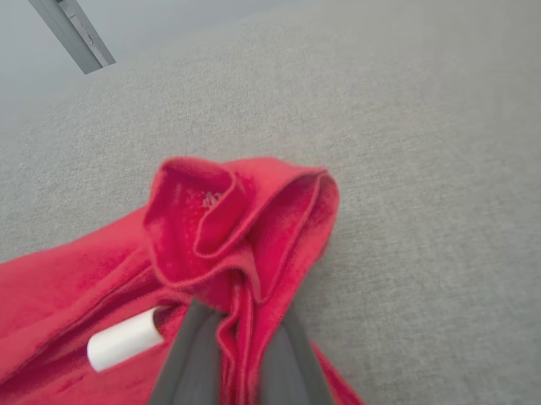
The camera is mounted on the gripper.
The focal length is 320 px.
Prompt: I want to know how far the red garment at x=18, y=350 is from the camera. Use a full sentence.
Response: The red garment at x=18, y=350 is at a depth of 10.8 cm.

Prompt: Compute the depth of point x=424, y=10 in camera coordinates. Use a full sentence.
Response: The depth of point x=424, y=10 is 22.8 cm.

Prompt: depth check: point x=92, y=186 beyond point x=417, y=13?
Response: nope

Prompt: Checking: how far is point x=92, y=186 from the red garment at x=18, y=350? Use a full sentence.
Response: A straight line from point x=92, y=186 to the red garment at x=18, y=350 would be 10.3 cm long.

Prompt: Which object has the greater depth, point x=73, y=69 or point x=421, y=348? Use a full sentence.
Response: Ranking point x=73, y=69 and point x=421, y=348 by depth, the farther comes out as point x=73, y=69.

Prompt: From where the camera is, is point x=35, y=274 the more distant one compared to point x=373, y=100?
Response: nope

